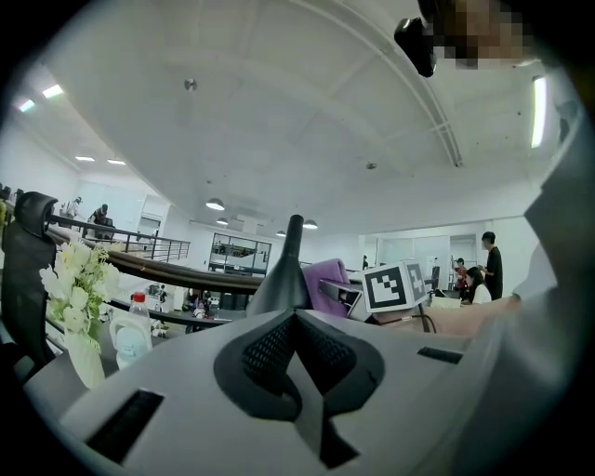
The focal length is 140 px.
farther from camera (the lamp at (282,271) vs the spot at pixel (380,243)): The spot at pixel (380,243).
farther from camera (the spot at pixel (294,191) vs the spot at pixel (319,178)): The spot at pixel (294,191).
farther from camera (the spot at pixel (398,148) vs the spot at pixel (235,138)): The spot at pixel (235,138).
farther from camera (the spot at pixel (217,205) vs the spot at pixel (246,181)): The spot at pixel (246,181).
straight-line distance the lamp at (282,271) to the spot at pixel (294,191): 454 cm.
